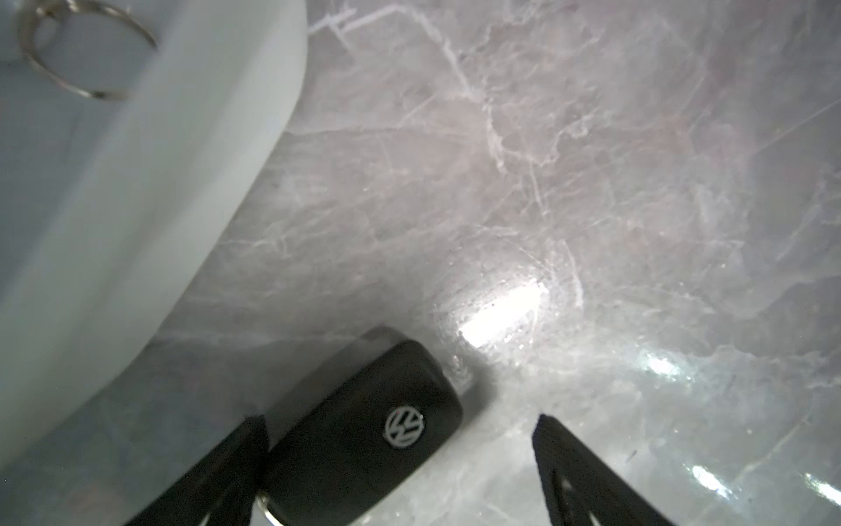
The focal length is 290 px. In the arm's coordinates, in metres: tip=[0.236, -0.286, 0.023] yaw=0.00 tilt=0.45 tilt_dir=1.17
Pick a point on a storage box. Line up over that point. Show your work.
Storage box: at (159, 182)
Where the gripper would land: (407, 430)
Offset right in the image ≈ -0.071 m
Offset up in the image ≈ 0.073 m
Image right, in the arm's axes = (cos(yaw), sin(yaw)) = (cos(0.00), sin(0.00)) = (1.000, 0.000)
Image up, in the arm's axes = (-sin(yaw), cos(yaw)) = (0.000, 1.000)
Move = offset right × image right + offset up × image up = -0.071 × (1.000, 0.000) + 0.073 × (0.000, 1.000) = (-0.071, 0.073) m
New position = tip + move = (0.236, -0.286) + (-0.071, 0.073) = (0.165, -0.213) m
Length of the move = √((-0.071)² + 0.073²) = 0.102 m
Lined up before moving (within 0.02 m)? 0.102 ≥ 0.02, so no
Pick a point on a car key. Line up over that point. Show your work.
Car key: at (364, 437)
Where the gripper would land: (407, 430)
Offset right in the image ≈ -0.014 m
Offset up in the image ≈ 0.002 m
Image right, in the arm's axes = (cos(yaw), sin(yaw)) = (cos(0.00), sin(0.00)) = (1.000, 0.000)
Image up, in the arm's axes = (-sin(yaw), cos(yaw)) = (0.000, 1.000)
Move = offset right × image right + offset up × image up = -0.014 × (1.000, 0.000) + 0.002 × (0.000, 1.000) = (-0.014, 0.002) m
New position = tip + move = (0.236, -0.286) + (-0.014, 0.002) = (0.222, -0.284) m
Length of the move = √((-0.014)² + 0.002²) = 0.014 m
Lined up before moving (within 0.02 m)? 0.014 < 0.02, so yes
